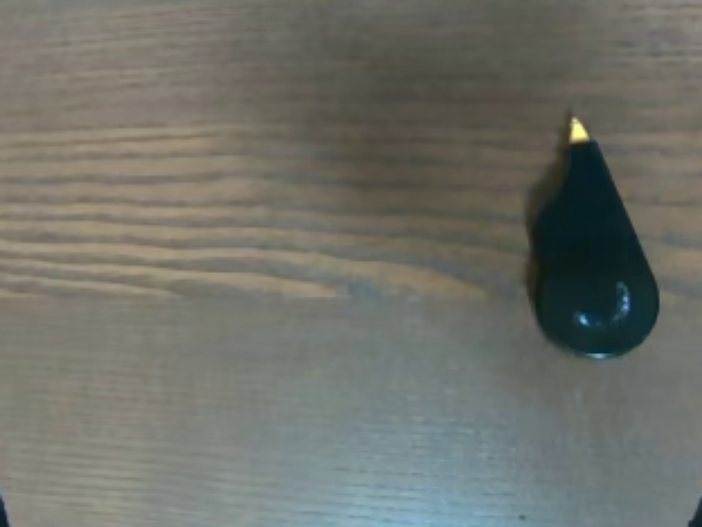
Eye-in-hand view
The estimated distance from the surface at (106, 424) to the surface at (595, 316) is 21.4 centimeters.
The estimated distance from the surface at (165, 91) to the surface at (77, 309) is 11.1 centimeters.
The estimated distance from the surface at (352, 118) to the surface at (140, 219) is 10.8 centimeters.
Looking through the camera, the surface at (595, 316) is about 27.9 centimeters away.
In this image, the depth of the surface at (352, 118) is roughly 32.9 centimeters.
